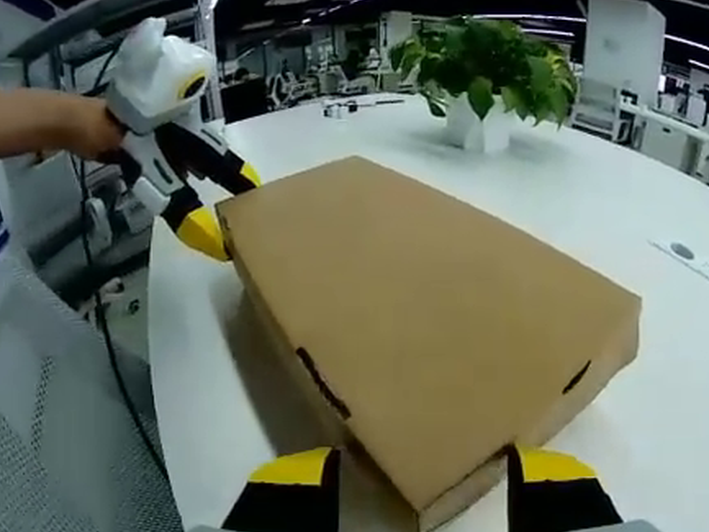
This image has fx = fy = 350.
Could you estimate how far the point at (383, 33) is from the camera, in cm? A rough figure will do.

About 543 cm.

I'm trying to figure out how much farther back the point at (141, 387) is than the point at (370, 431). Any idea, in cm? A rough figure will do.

About 15 cm.

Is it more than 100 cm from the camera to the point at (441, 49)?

No.

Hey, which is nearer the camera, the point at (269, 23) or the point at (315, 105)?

The point at (315, 105).

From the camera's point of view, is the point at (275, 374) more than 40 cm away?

No.

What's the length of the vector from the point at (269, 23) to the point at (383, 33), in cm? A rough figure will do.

About 214 cm.

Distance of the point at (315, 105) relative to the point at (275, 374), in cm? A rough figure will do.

About 148 cm.

